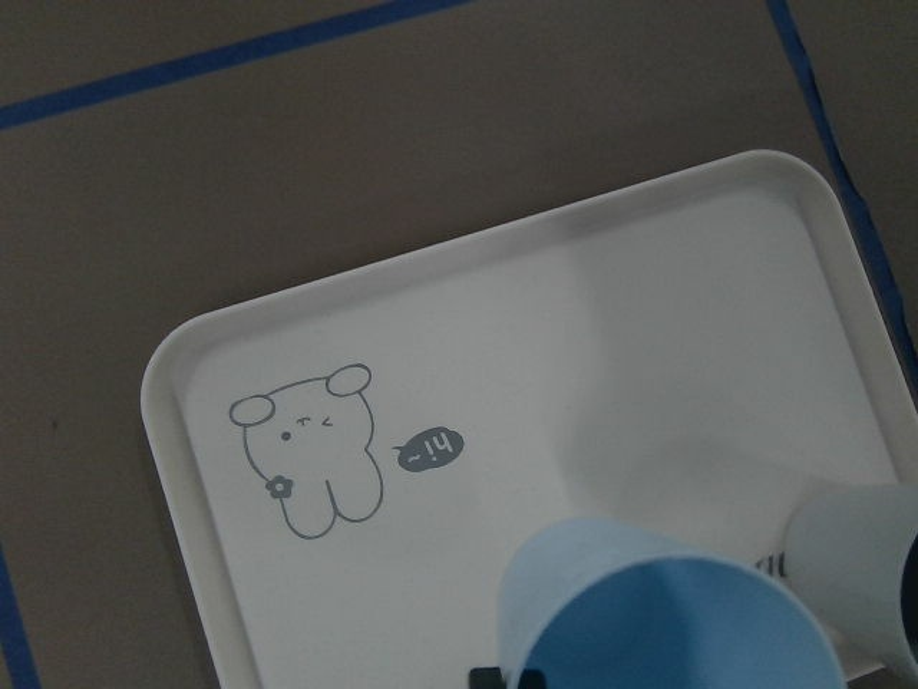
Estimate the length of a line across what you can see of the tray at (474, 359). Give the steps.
Actual span ≈ 31.2 cm
Opposite edges: (181, 547), (889, 335)
Span in the image = √((889 - 181)² + (547 - 335)²) = 739 px
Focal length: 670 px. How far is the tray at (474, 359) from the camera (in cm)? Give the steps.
Distance from the camera = focal length · actual span / span in the image = 670 · 31.2 / 739 = 28.3 cm
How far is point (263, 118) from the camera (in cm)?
29.2
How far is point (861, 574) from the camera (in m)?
0.232
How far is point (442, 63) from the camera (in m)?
0.301
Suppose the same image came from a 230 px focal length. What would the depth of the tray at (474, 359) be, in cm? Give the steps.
Distance from the camera = focal length · actual span / span in the image = 230 · 31.2 / 739 = 9.7 cm
